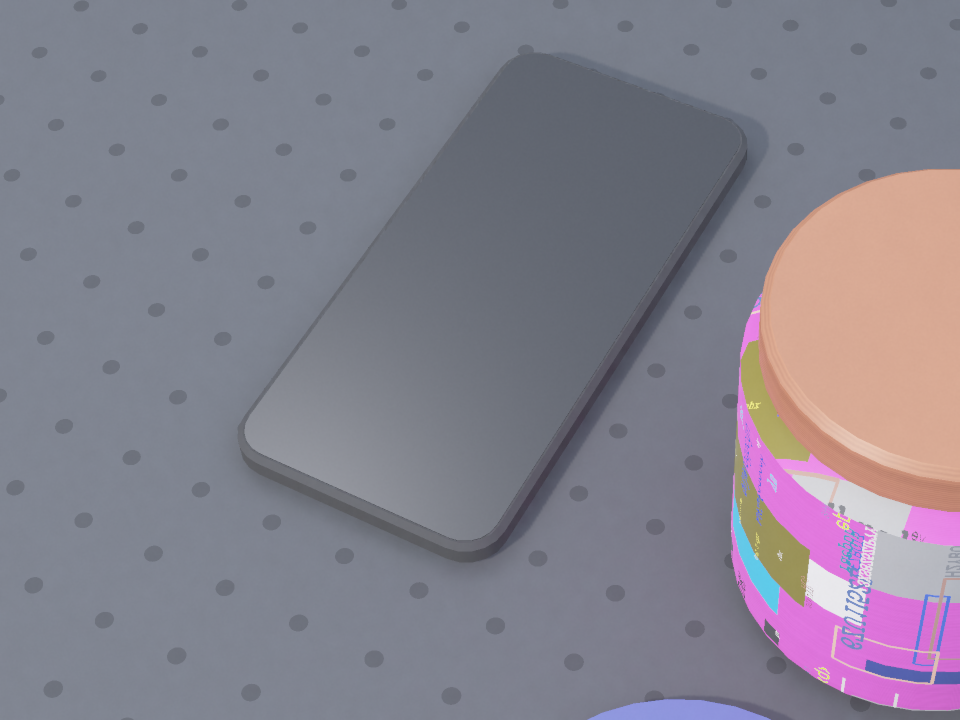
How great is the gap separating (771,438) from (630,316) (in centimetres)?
11.5

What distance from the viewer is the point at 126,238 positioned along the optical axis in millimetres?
628

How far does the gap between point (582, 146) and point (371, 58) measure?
0.245 feet

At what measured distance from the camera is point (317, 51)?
2.184 ft

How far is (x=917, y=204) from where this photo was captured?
1.620 feet

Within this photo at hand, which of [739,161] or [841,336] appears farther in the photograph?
[739,161]

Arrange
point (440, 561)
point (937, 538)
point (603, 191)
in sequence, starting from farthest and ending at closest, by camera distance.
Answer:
point (603, 191)
point (440, 561)
point (937, 538)

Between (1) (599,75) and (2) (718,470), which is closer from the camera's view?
(2) (718,470)

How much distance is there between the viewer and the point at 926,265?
1.587 feet

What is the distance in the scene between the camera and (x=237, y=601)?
0.557 meters

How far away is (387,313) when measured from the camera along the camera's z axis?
59.7 centimetres

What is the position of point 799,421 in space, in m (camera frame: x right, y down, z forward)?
(0.065, 0.013, 0.469)

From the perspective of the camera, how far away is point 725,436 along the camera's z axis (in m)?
0.578

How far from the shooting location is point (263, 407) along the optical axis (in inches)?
22.87

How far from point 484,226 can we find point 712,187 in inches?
2.44

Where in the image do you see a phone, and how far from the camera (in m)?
(494, 306), 0.596 m

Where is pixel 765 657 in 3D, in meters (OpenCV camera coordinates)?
(0.067, 0.070, 0.540)

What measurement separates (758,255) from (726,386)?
0.044 m
